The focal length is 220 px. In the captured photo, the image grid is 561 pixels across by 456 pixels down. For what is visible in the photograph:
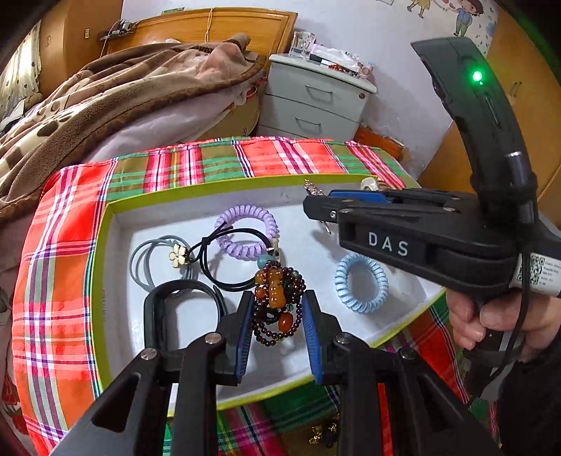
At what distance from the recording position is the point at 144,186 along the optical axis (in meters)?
0.184

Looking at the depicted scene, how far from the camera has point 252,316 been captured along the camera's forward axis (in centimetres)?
10.9

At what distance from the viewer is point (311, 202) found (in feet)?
0.513

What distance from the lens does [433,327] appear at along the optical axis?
0.161 metres

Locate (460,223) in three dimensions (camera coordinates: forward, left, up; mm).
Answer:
(63, -73, 7)

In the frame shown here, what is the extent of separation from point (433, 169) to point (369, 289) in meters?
1.310

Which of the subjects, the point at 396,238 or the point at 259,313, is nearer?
the point at 396,238

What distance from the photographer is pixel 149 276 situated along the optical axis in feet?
0.448

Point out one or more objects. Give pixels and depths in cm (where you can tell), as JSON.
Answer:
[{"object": "flower", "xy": [157, 259], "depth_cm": 14.6}, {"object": "black band", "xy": [182, 301]}, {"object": "purple spiral tie", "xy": [270, 226]}, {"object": "clip", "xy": [312, 187], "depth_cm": 19.4}]

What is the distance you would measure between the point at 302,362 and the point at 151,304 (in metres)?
0.102

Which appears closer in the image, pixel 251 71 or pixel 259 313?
pixel 259 313

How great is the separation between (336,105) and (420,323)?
0.766 meters

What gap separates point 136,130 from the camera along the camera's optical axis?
11.98 inches

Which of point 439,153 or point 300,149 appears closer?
point 300,149

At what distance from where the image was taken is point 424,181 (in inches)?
43.41

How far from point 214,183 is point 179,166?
0.080 m

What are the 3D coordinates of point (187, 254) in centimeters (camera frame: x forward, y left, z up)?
(13.8, 6.2, -0.9)

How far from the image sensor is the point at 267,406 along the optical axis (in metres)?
0.107
